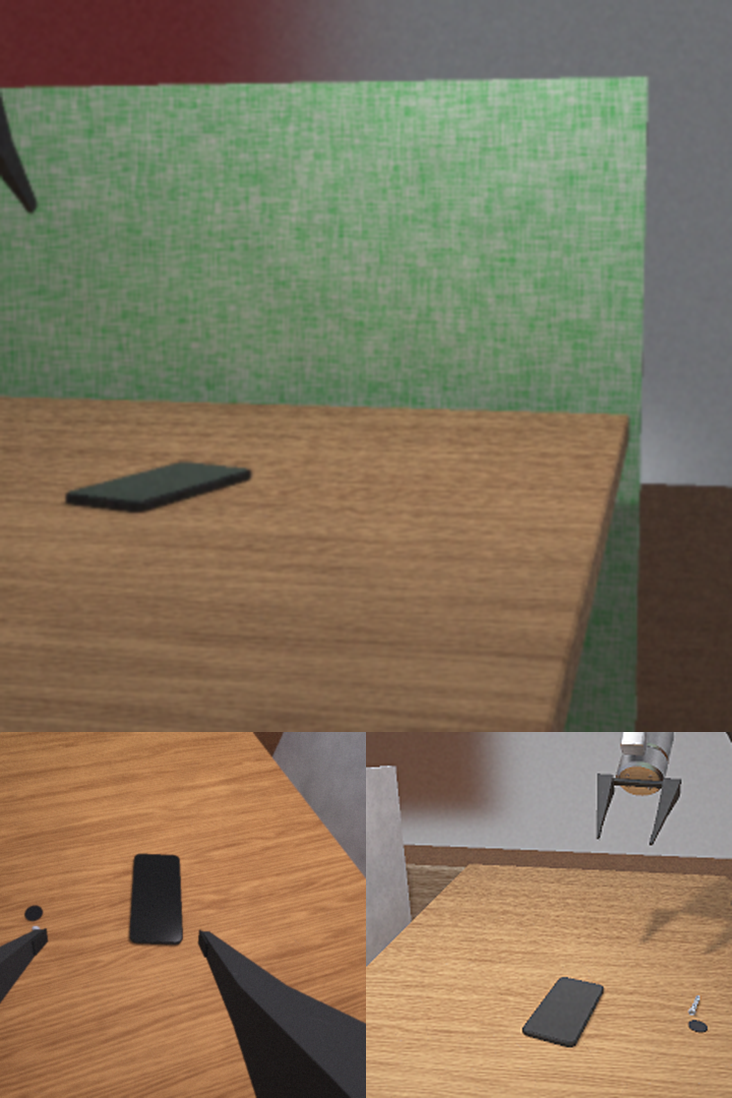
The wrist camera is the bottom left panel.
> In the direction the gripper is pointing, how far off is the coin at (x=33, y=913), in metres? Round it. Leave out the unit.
0.22
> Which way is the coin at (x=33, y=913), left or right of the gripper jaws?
left
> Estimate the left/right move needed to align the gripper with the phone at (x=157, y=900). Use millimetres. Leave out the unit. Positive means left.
-27
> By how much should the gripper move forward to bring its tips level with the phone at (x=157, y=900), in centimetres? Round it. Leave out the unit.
23
